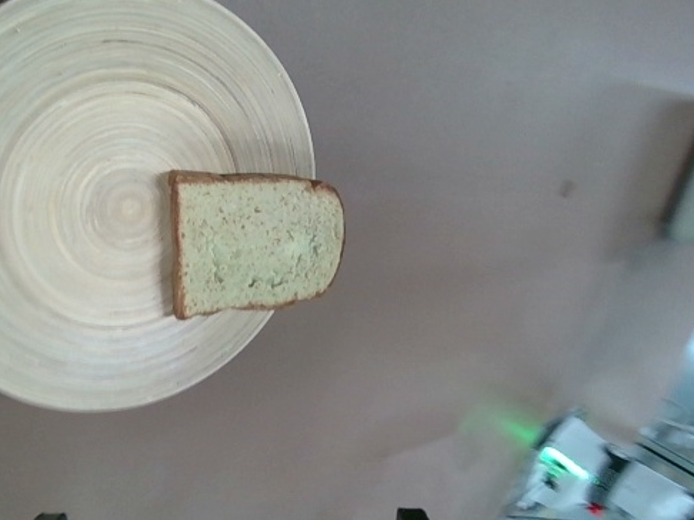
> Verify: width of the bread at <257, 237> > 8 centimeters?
yes
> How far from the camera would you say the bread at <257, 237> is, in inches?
I'd estimate 17.3 inches.
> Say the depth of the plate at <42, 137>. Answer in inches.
I'd say 13.8 inches.
